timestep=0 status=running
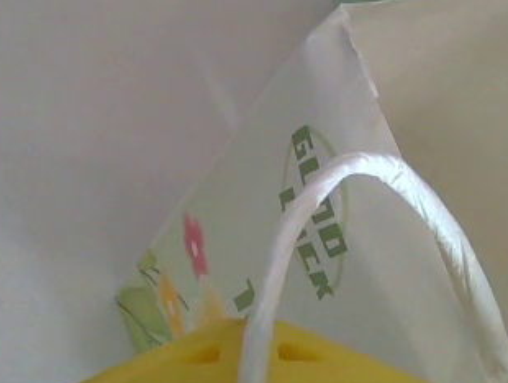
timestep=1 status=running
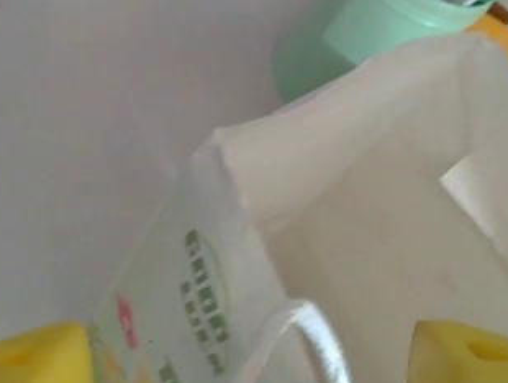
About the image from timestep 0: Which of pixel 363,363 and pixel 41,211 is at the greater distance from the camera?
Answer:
pixel 41,211
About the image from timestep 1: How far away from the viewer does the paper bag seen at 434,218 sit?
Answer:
10.1 in
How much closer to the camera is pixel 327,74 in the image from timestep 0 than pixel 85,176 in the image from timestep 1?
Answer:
11.6 in
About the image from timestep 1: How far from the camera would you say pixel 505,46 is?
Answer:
22.9 in
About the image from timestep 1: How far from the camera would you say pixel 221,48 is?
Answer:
20.3 in
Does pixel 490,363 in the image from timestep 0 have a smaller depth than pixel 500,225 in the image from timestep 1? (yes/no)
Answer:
yes
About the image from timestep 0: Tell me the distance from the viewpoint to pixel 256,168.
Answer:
6.3 in
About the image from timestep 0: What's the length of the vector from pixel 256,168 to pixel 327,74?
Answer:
1.5 in
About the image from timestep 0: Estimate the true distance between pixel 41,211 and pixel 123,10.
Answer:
5.9 in
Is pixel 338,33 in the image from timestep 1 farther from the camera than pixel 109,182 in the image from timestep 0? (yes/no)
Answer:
yes
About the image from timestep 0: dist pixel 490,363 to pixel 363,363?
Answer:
1.7 in
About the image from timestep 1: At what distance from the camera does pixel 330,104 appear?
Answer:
7.6 in
